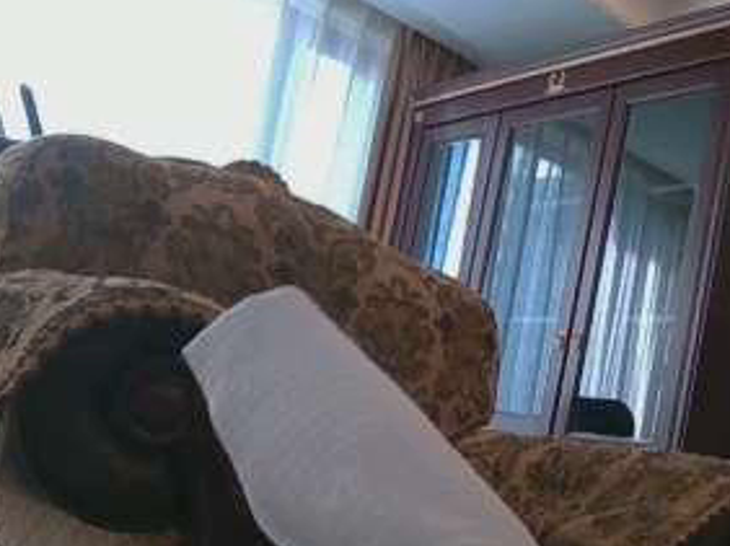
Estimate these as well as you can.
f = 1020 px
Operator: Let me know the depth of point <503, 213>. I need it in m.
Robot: 3.417 meters
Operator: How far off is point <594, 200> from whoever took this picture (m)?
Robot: 3.034 meters
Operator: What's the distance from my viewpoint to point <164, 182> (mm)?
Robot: 1512 millimeters
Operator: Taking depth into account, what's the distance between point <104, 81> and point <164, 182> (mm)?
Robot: 1975 millimeters
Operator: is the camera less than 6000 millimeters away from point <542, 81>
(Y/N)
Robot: Y
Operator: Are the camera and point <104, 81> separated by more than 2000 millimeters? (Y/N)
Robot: Y
